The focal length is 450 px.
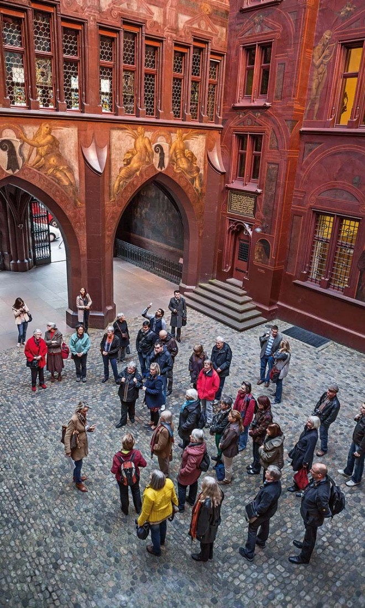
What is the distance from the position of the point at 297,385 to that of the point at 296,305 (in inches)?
172

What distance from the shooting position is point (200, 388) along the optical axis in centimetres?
942

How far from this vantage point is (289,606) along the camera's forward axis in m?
6.04

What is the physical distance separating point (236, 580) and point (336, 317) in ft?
31.2

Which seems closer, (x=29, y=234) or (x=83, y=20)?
(x=83, y=20)

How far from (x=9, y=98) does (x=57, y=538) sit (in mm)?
10138

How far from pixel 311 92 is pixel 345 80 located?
1055 mm

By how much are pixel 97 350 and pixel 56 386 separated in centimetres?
215

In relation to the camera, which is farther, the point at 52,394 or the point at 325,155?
the point at 325,155

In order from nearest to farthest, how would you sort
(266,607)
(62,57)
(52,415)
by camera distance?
(266,607)
(52,415)
(62,57)

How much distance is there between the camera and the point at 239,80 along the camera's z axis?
1516 cm

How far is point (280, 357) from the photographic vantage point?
1030cm

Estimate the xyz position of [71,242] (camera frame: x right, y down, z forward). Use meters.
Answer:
(-3.34, -1.84, 13.65)

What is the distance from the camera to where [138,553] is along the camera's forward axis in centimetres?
669

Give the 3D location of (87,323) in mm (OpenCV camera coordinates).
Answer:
(-2877, 596, 13742)

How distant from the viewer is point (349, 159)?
42.4ft

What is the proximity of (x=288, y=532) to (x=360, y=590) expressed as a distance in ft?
4.01

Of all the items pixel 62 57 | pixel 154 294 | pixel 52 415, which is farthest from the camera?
pixel 154 294

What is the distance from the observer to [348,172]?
13.0 metres

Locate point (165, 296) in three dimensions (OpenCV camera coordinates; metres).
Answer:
(-0.65, -0.29, 17.41)

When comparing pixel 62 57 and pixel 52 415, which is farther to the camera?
pixel 62 57

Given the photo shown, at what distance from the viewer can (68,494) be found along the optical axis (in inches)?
304

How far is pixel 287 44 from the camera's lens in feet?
44.0
